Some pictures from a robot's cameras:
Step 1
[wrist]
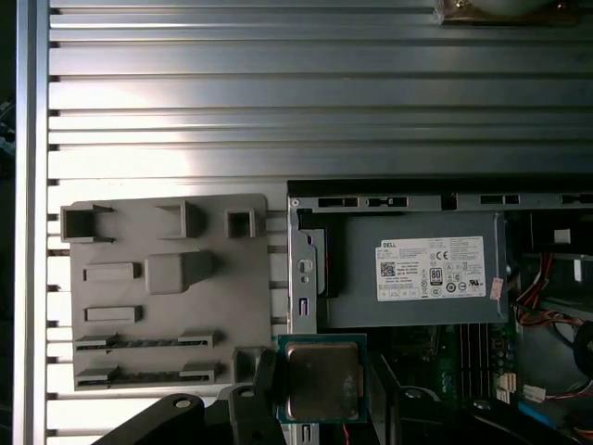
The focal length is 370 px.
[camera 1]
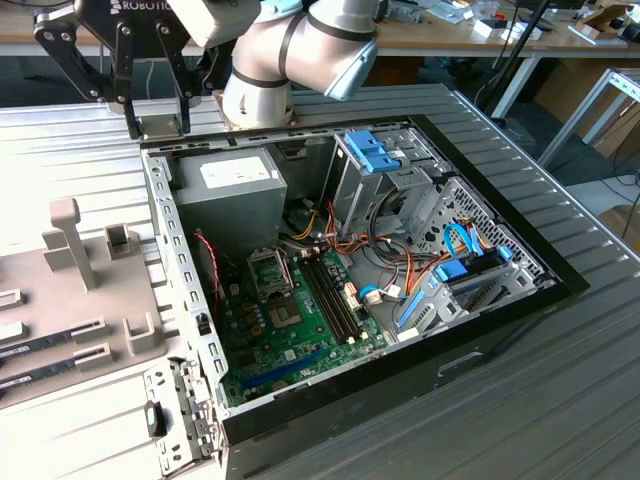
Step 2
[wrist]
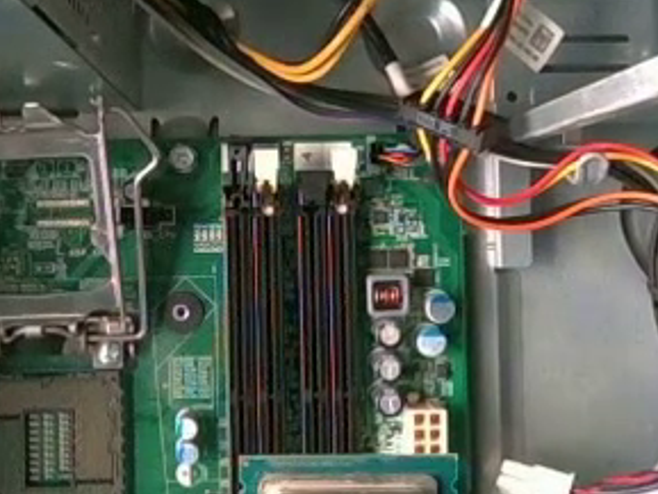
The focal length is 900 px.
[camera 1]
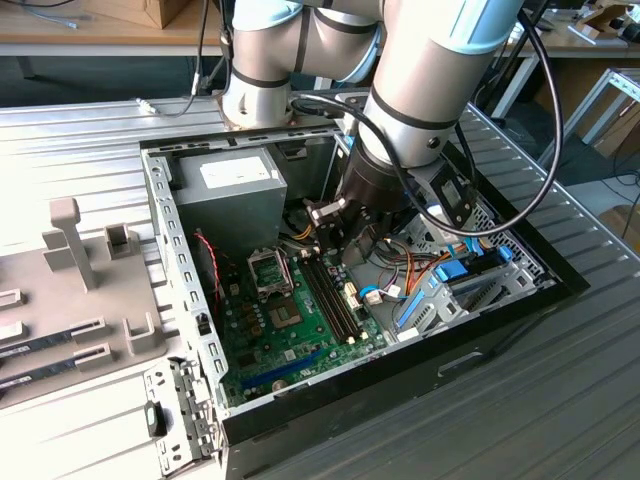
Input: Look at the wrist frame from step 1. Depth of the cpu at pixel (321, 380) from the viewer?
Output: Close to 5.9 in.
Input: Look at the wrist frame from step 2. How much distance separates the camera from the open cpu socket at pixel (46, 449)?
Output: The camera is 9.9 in from the open cpu socket at pixel (46, 449).
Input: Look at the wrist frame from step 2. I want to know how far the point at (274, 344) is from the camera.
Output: Close to 9.9 in.
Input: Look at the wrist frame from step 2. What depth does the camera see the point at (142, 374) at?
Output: 10.0 in.
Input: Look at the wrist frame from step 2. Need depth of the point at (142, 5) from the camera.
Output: Somewhere near 9.5 in.
